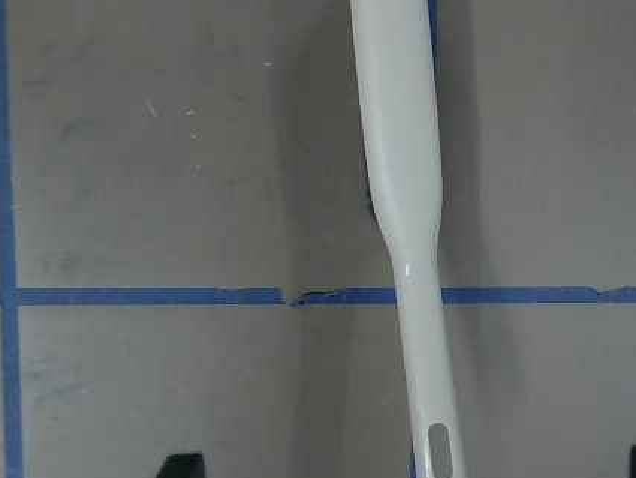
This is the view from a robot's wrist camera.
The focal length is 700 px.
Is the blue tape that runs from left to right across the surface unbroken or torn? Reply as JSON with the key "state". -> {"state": "torn"}
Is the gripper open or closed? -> It is open.
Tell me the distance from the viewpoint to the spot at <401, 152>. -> roughly 350 mm
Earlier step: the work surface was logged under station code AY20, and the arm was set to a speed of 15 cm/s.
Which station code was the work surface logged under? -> The work surface was logged under station code AY20.
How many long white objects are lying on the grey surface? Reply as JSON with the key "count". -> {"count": 1}
